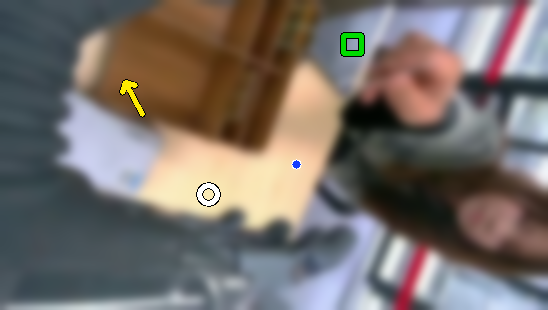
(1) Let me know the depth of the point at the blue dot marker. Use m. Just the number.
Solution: 0.635
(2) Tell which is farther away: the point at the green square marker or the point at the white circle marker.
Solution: point at the green square marker
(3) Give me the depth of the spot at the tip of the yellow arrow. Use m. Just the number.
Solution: 0.324
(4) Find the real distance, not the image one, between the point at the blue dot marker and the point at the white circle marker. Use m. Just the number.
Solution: 0.220
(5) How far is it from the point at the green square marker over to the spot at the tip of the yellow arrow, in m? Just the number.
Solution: 0.484
